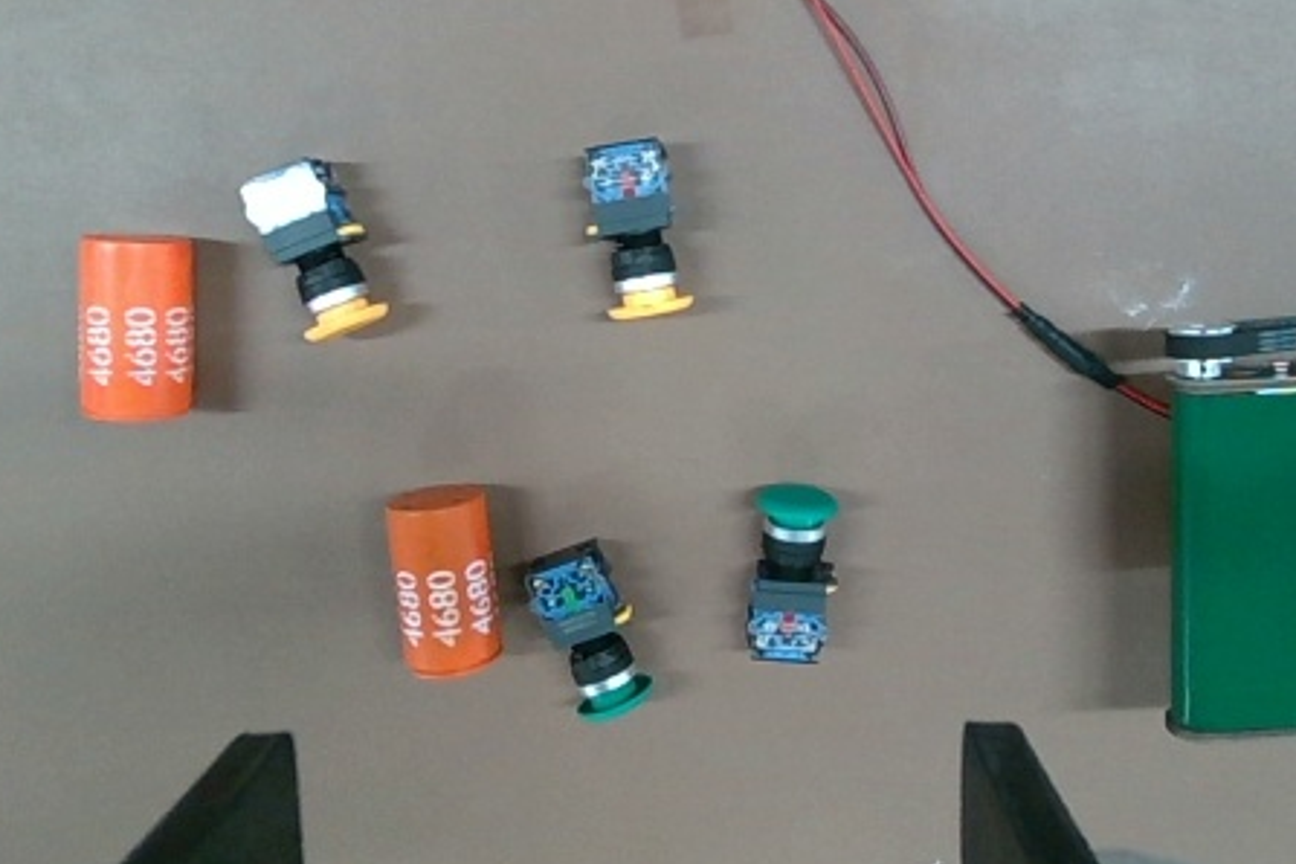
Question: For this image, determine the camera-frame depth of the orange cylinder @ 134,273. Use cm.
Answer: approximately 49 centimeters

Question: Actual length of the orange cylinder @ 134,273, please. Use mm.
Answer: approximately 81 millimeters

